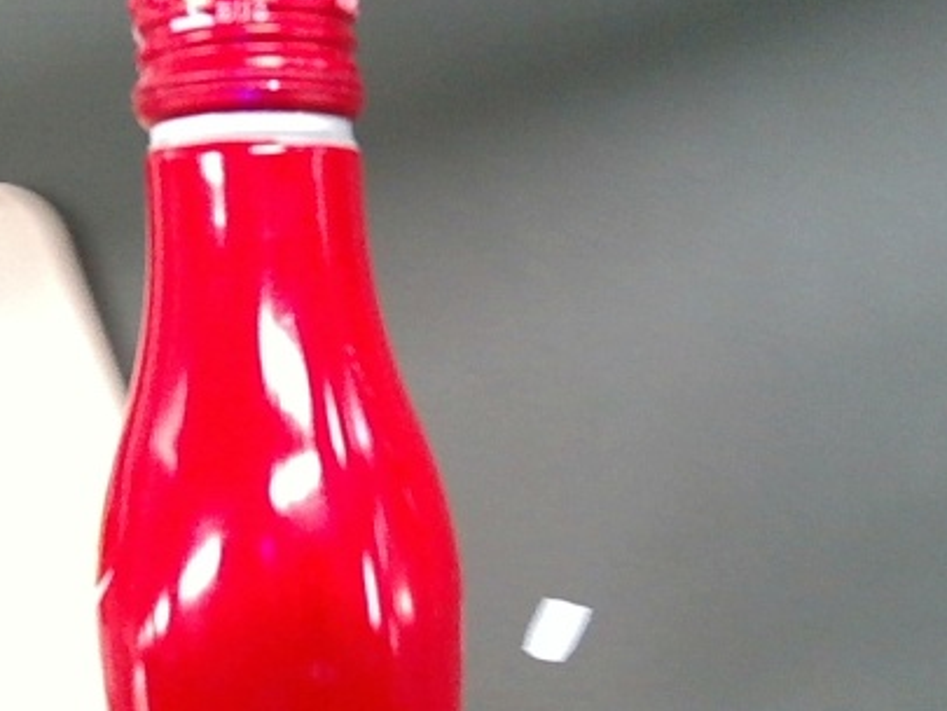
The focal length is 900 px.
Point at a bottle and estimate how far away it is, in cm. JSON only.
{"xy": [281, 578], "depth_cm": 10.1}
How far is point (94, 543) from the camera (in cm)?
42.9
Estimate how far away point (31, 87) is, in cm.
41.0
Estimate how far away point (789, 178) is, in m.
0.39
